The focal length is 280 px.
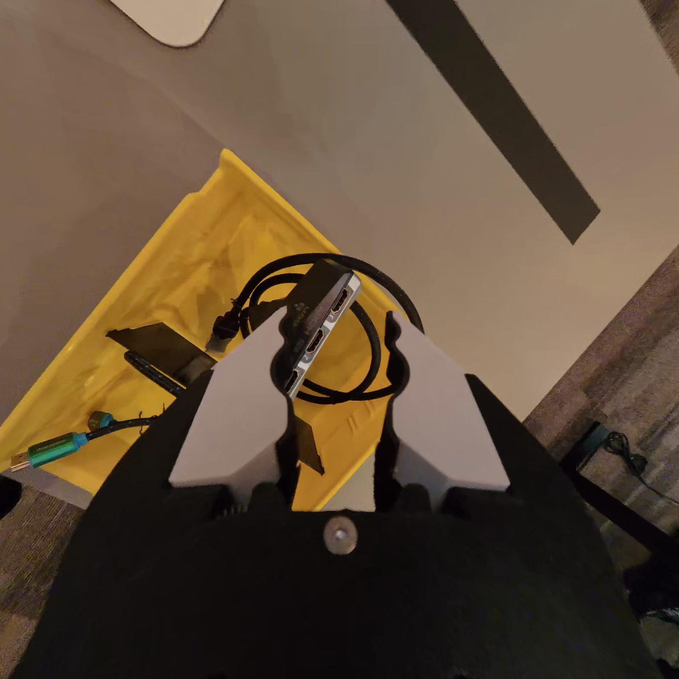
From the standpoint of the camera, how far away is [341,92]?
0.259 meters

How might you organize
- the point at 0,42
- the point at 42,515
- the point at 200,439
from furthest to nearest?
the point at 42,515
the point at 0,42
the point at 200,439

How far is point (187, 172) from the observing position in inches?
10.00

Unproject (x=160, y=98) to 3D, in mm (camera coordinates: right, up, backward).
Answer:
(-150, 202, -238)

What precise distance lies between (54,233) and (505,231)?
0.438 metres

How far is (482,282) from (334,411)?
222 millimetres

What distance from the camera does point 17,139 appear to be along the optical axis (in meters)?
0.229

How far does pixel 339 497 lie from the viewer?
35.5cm

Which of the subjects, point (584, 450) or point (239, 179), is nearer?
point (239, 179)

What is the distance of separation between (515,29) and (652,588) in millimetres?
2593

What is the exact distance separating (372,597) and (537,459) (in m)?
0.049

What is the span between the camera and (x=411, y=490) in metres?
0.060

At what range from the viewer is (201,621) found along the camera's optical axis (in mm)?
40

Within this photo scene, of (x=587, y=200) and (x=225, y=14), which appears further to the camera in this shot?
(x=587, y=200)

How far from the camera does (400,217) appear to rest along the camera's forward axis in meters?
0.294

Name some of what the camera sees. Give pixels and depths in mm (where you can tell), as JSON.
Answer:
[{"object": "green-ended cable", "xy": [55, 450]}, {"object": "coiled black cable", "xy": [376, 352]}, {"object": "yellow bin", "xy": [154, 294], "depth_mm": 220}, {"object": "switch", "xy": [323, 316], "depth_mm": 142}]

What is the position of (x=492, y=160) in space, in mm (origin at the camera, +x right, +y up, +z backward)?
(159, 186, -296)

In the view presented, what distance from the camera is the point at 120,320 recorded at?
0.202 meters
